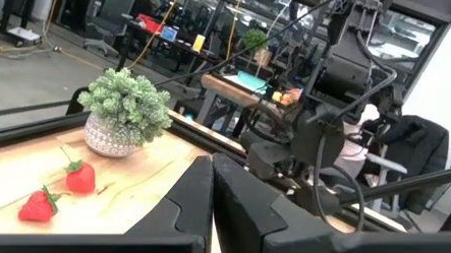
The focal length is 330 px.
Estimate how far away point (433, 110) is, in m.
3.69
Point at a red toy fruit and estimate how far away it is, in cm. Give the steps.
Location: (39, 209)
Edge pixels: (29, 199), (52, 217)
Span in the image = sqrt((52 - 29)^2 + (217 - 199)^2) = 29 px
Real span: about 3.1 cm
Distance = focal length * real span / span in the image = 330 * 3.1 / 29 = 35.3 cm
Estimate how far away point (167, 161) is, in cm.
63.4
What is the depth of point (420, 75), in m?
3.76
